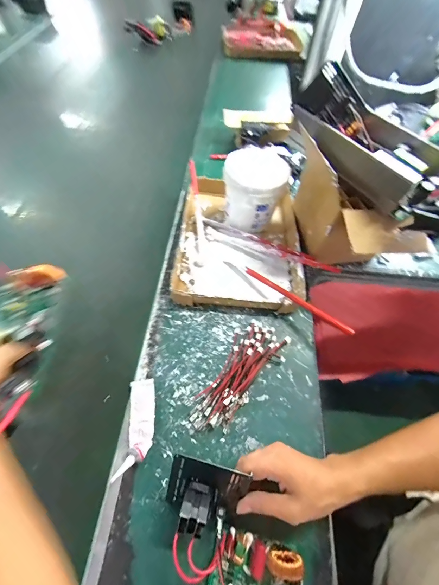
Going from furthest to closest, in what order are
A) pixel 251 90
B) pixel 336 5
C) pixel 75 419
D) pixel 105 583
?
pixel 251 90
pixel 336 5
pixel 75 419
pixel 105 583

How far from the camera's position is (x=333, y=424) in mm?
1020

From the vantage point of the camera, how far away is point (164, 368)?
40.1cm

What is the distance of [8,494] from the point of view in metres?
0.20

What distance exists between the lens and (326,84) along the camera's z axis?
0.42 m

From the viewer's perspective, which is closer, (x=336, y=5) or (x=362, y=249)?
(x=362, y=249)

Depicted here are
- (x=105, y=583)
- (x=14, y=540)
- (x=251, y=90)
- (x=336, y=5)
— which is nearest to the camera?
(x=14, y=540)

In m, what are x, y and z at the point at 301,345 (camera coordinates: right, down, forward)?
(0.140, 0.089, 0.433)

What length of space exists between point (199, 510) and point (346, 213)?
1.410ft

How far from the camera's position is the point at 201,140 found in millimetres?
684

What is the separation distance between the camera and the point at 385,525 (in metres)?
0.42

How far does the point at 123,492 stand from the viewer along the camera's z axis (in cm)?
32.7

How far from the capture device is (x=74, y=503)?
1.131 feet

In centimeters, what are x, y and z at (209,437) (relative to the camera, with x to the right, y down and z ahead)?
(-1.5, 20.5, 36.0)

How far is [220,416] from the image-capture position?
14.30 inches

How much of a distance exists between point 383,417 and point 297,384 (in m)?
0.85

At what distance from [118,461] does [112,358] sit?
0.591 ft

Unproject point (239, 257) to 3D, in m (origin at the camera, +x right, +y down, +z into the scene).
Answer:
(0.040, -0.070, 0.518)

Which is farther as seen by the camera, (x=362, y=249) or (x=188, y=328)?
(x=188, y=328)

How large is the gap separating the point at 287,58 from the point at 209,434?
1.52 m

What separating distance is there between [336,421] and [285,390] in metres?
0.81

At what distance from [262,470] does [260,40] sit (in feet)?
5.27

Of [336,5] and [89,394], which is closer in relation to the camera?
[89,394]
